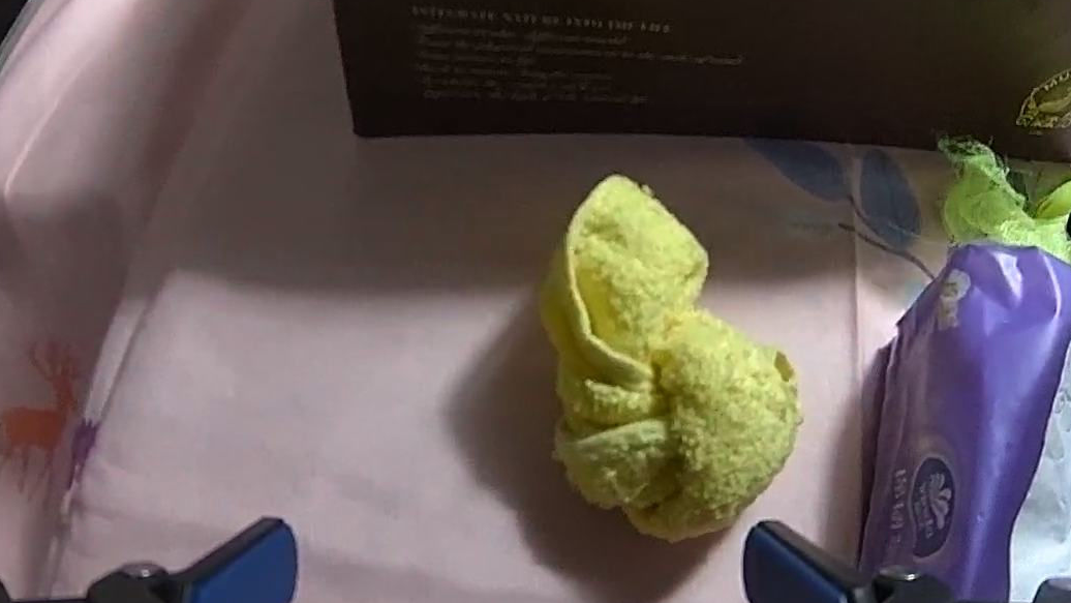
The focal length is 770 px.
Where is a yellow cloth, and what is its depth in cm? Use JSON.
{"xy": [682, 413], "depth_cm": 18.6}
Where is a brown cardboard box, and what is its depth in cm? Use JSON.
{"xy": [493, 2], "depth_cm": 21.1}
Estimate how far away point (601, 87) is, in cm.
25.0
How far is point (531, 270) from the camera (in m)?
0.25
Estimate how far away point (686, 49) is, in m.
0.23
